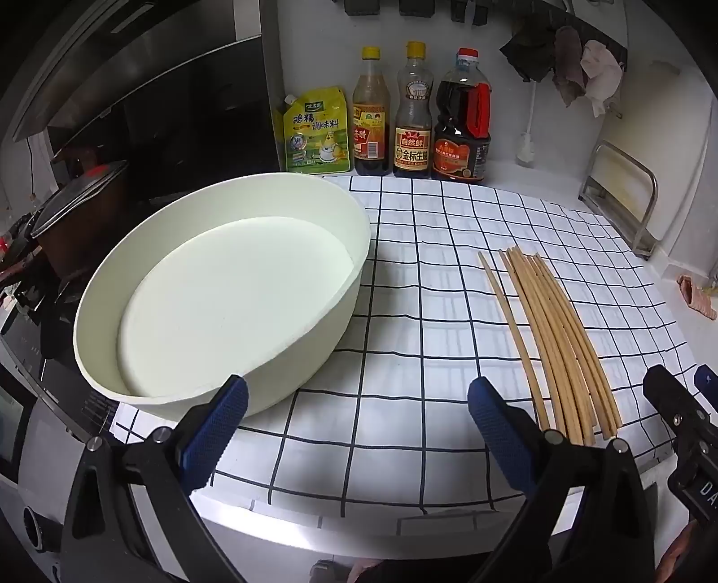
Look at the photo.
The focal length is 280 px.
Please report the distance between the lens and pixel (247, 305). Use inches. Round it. Depth: 9 inches.
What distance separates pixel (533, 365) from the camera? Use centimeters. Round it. Pixel (533, 365) sits about 20 centimeters away.
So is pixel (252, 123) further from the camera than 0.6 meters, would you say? No.
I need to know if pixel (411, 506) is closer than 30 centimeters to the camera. Yes.
